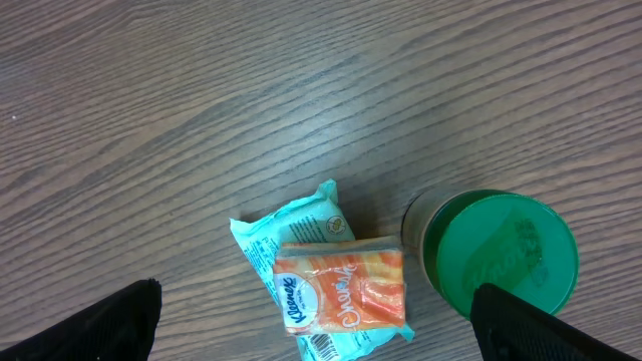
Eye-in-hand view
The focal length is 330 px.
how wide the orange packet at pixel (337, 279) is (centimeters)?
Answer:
7.3 cm
